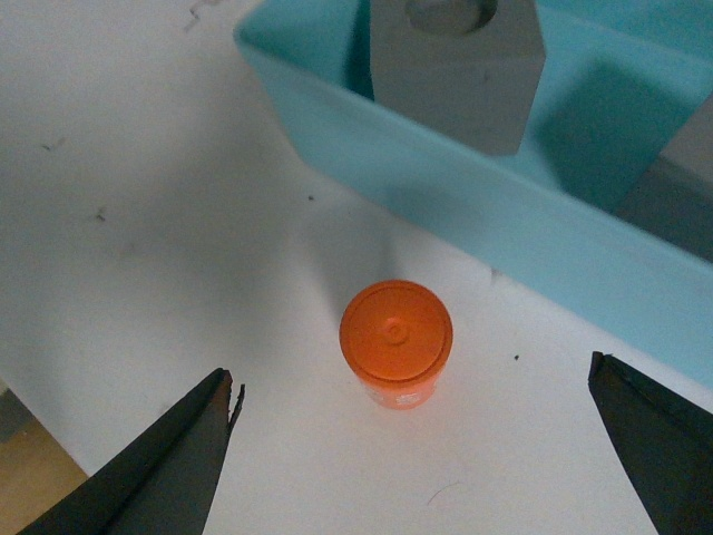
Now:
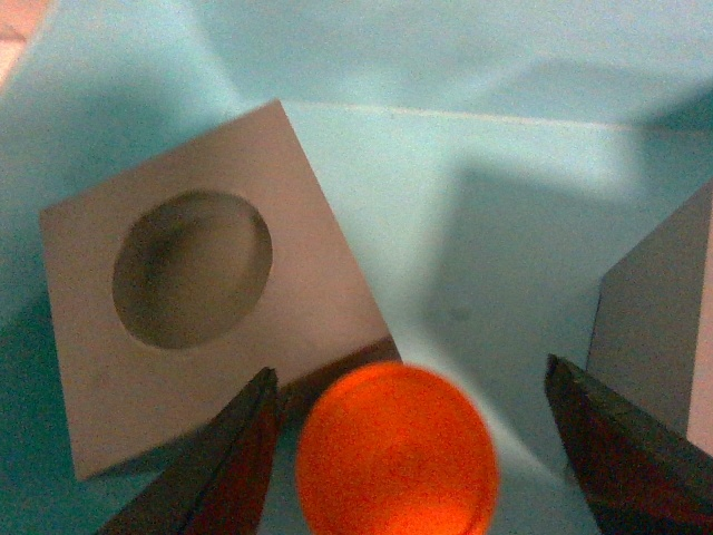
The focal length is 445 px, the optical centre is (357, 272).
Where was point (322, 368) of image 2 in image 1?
[508, 66]
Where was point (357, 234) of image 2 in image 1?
hidden
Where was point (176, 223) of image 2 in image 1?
out of view
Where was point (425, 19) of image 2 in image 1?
out of view
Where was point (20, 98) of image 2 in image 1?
out of view
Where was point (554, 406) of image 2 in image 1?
on the gripper
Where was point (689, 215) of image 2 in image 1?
out of view
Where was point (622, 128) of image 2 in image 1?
out of view
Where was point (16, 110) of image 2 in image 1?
out of view
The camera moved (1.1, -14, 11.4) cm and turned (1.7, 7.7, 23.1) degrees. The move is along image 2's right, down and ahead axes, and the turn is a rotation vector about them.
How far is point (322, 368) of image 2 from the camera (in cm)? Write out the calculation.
In image 1: (508, 66)
Lens distortion: small
With the camera's turn undone = (508, 66) rotated by (-1.7, -7.7, -23.1) degrees = (358, 57)
Parallax in y = 57 - 368 = -311 px
Pixels from centre = 57 - 272 = -215 px
Depth = (focal length * move down - pixels from centre * move ahead) / parallax = (445 * (-14) - (-215) * 11.4) / (-311) = (-6230 - (-2451)) / (-311) = -3779 / (-311) = 12.2 cm
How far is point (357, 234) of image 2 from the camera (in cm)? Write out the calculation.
In image 1: hidden, so can't triangulate
Estimated depth ~ 22.3 cm
